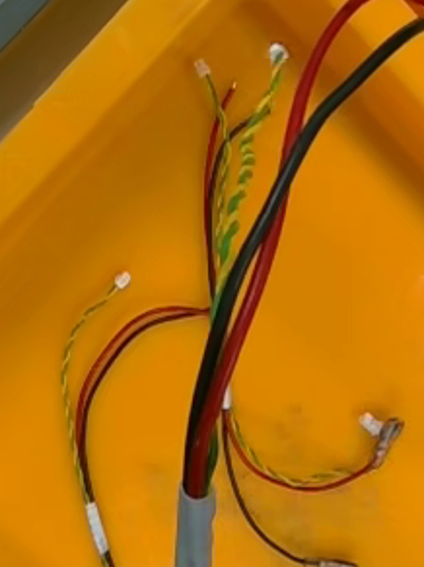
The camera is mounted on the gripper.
What depth would a depth sensor at the camera report for the point at <327, 548>? Use a full sentence.
Answer: The camera's distance to the point at <327, 548> comes out to 32.5 centimetres.
camera to the point at <337, 277> distance pls
Use a full sentence.
Answer: The point at <337, 277> sits 29.5 centimetres from the camera.
How far off is the point at <391, 256> from whoever took this picture? Use a full sentence.
Answer: In camera coordinates, the point at <391, 256> has a depth of 29.4 centimetres.
